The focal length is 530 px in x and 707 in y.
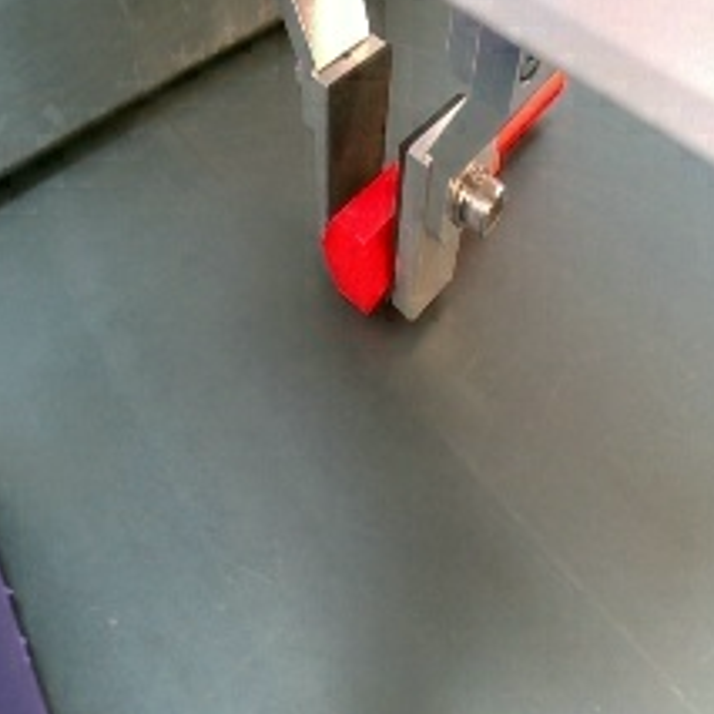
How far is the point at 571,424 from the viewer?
0.432 ft

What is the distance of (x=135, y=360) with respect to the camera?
144 mm

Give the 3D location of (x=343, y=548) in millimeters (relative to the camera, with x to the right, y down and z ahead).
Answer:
(-3, 32, 118)

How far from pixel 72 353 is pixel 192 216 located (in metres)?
0.05

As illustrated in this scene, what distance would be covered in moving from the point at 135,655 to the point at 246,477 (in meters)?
0.04

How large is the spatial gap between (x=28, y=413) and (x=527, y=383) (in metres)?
0.13

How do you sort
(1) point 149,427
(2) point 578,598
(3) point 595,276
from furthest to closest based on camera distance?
(3) point 595,276 → (1) point 149,427 → (2) point 578,598

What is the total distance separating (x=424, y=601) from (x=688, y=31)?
0.09 meters

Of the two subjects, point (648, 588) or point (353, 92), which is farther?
point (353, 92)

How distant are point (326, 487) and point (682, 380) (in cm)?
9.5

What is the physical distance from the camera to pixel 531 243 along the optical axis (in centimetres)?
16.2

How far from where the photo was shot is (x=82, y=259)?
164mm

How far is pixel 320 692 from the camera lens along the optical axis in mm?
104

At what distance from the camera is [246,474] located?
12.7 centimetres

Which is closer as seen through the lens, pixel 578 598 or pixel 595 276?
pixel 578 598

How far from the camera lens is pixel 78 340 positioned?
0.15 metres

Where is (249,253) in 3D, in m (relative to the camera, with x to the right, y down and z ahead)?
(-0.033, -0.024, 0.163)

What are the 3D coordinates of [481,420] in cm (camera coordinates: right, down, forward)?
(3.1, 1.2, 13.3)

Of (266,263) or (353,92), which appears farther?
(266,263)

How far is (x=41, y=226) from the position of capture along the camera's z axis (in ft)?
0.56

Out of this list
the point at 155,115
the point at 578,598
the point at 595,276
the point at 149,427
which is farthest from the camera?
the point at 155,115

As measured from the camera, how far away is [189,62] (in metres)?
0.20

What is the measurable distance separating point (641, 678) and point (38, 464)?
0.14 metres
